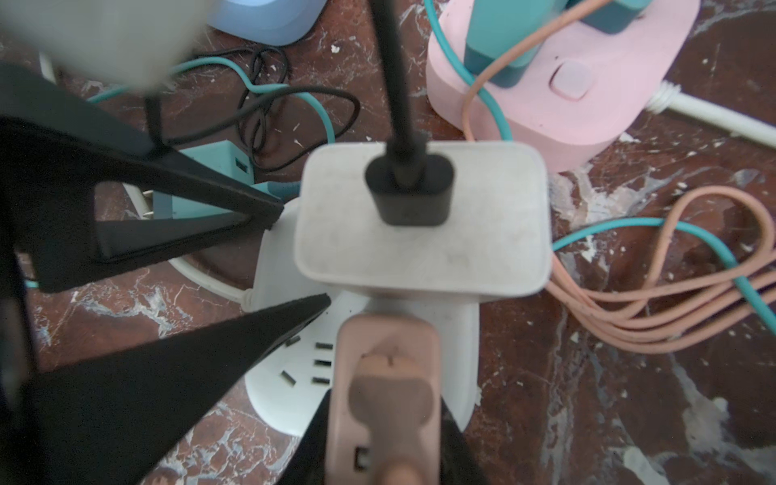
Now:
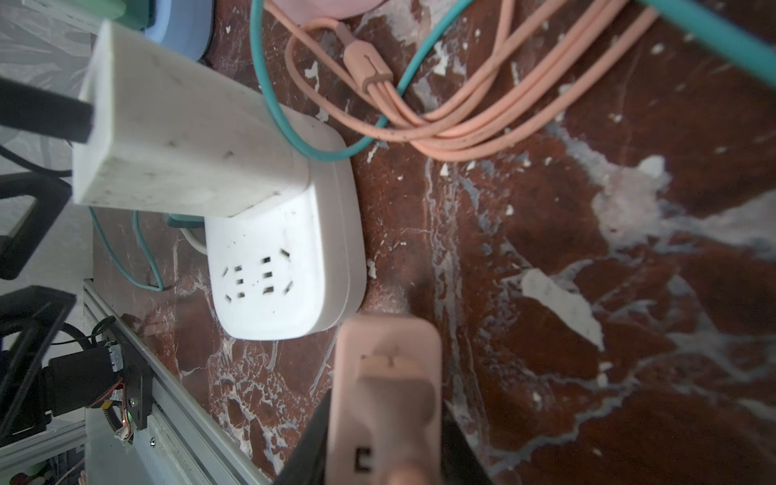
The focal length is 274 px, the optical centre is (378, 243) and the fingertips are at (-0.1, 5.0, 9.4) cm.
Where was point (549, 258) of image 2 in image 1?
[648, 443]
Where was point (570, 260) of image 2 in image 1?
[662, 448]
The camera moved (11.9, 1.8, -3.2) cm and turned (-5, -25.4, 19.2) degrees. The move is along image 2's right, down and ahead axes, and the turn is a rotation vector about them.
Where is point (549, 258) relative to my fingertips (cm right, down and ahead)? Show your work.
Same point in image 1: (648, 443)
Lens distortion: small
With the camera's turn undone = (648, 443) rotated by (5, 25.4, -19.2) degrees = (1228, 379)
Disparity in x = 1228 − 549 = 679 px
Pixels from centre = 1228 − 378 = 850 px
Depth = (focal length × move right − pixels from centre × move ahead) ÷ disparity = (274 × 11.9 − 850 × (-3.2)) ÷ 679 = (3260.6 − (-2720)) ÷ 679 = 5980.6 ÷ 679 = 8.8 cm
Right of the camera = (x − centre x) × depth ÷ focal length = (549 − 378) × 8.8 ÷ 274 = 5.5 cm
Down from the camera = (y − centre y) × depth ÷ focal length = (258 − 243) × 8.8 ÷ 274 = 0.5 cm
From the fingertips = (right, down, depth) − fingertips = (5.5, 0.5, 8.8) − (-0.1, 5.0, 9.4) = (5.6, -4.5, -0.6) cm
If I closed now, would that point be between the fingertips? no
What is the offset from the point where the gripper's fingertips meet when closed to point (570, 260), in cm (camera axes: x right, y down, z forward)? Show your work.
Same point in image 1: (662, 448)
Lens distortion: small
With the camera's turn undone = (662, 448) rotated by (5, 25.4, -19.2) degrees = (1298, 386)
Disparity in x = 1298 − 570 = 728 px
Pixels from centre = 1298 − 378 = 920 px
Depth = (focal length × move right − pixels from centre × move ahead) ÷ disparity = (274 × 11.9 − 920 × (-3.2)) ÷ 728 = (3260.6 − (-2944)) ÷ 728 = 6204.6 ÷ 728 = 8.5 cm
Right of the camera = (x − centre x) × depth ÷ focal length = (570 − 378) × 8.5 ÷ 274 = 6.0 cm
Down from the camera = (y − centre y) × depth ÷ focal length = (260 − 243) × 8.5 ÷ 274 = 0.5 cm
From the fingertips = (right, down, depth) − fingertips = (6.0, 0.5, 8.5) − (-0.1, 5.0, 9.4) = (6.1, -4.5, -0.9) cm
If I closed now, would that point be between the fingertips? no
